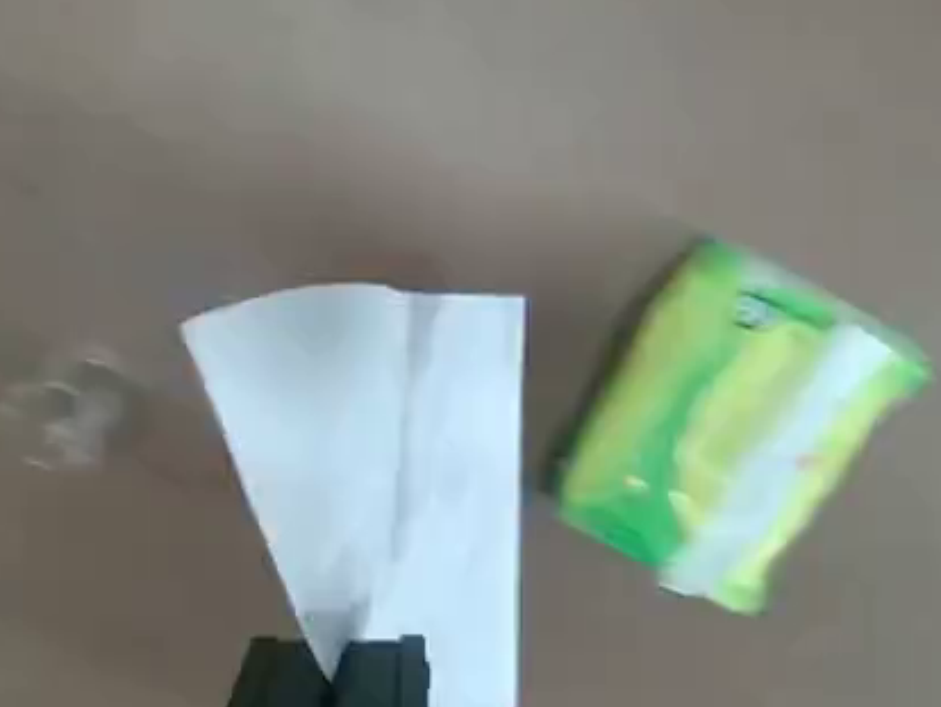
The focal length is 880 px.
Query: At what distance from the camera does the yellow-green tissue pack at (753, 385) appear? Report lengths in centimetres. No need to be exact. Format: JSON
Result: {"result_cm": 33}
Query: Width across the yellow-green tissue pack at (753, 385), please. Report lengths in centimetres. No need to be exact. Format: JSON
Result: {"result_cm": 10}
